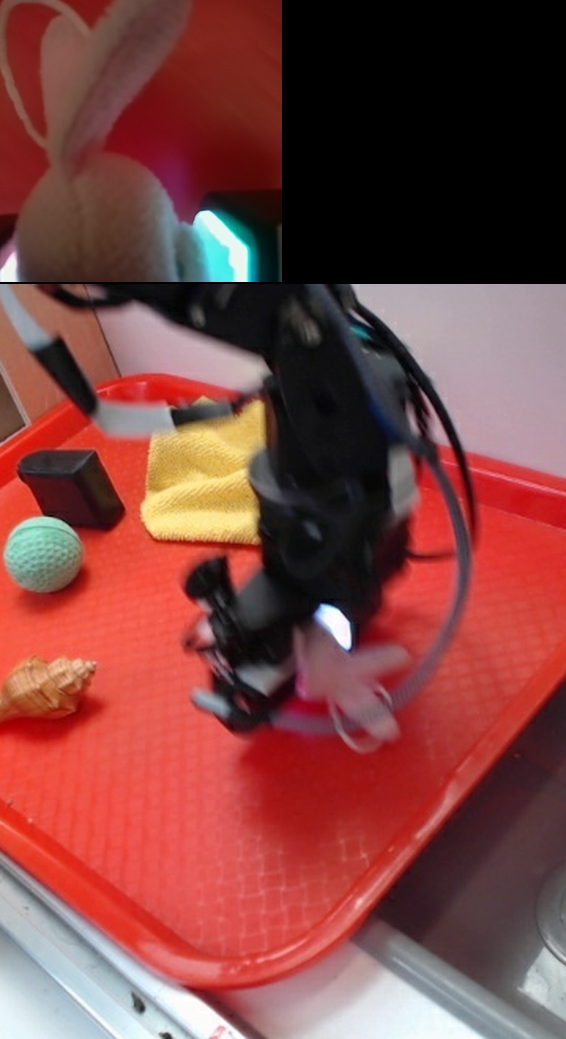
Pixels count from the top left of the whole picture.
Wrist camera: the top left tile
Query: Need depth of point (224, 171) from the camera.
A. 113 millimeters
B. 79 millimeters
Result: B. 79 millimeters
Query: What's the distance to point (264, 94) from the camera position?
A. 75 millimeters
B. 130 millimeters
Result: A. 75 millimeters
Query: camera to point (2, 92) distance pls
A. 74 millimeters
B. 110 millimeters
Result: A. 74 millimeters
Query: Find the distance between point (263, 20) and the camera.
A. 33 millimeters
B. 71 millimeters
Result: B. 71 millimeters
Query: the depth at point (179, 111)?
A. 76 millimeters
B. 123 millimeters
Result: A. 76 millimeters
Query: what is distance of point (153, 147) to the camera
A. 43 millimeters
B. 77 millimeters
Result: B. 77 millimeters
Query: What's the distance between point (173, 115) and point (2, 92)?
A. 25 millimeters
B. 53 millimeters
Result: B. 53 millimeters
